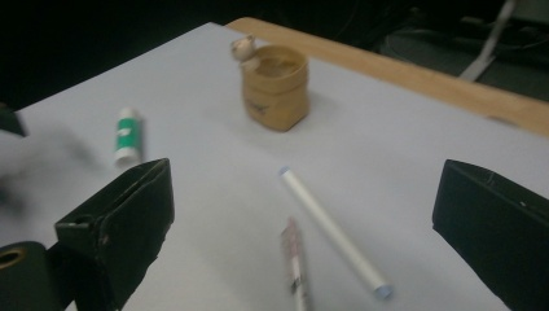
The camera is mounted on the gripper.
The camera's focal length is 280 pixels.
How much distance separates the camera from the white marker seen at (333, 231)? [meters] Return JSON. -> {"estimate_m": 0.240}
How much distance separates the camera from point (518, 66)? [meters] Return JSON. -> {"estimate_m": 1.420}
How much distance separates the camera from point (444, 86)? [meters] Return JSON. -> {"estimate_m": 0.408}
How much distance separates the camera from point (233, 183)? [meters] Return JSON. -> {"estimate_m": 0.299}
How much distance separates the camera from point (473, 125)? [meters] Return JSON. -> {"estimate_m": 0.323}
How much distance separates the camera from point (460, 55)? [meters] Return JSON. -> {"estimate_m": 1.558}
